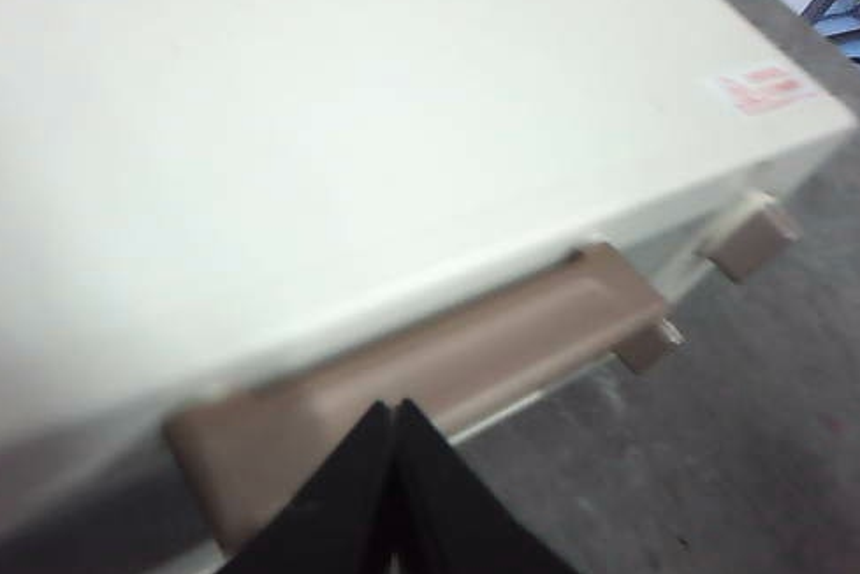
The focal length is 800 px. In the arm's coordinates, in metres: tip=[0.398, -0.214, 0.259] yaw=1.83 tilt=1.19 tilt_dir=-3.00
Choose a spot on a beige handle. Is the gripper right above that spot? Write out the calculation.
Beige handle: at (247, 448)
Where the gripper would land: (363, 493)
Offset right in the image ≈ -0.019 m
Offset up in the image ≈ 0.012 m
Image right, in the arm's axes = (cos(yaw), sin(yaw)) = (cos(1.83), sin(1.83)) = (-0.256, 0.967)
Image up, in the arm's axes = (-sin(yaw), cos(yaw)) = (-0.967, -0.256)
Move = offset right * image right + offset up * image up = -0.019 * (-0.256, 0.967) + 0.012 * (-0.967, -0.256) = (-0.007, -0.021) m
New position = tip + move = (0.398, -0.214) + (-0.007, -0.021) = (0.391, -0.235) m
Distance to move = sqrt((-0.007)^2 + (-0.021)^2) = 0.022 m
Lined up (within 0.02 m)? 0.022 >= 0.02, so no
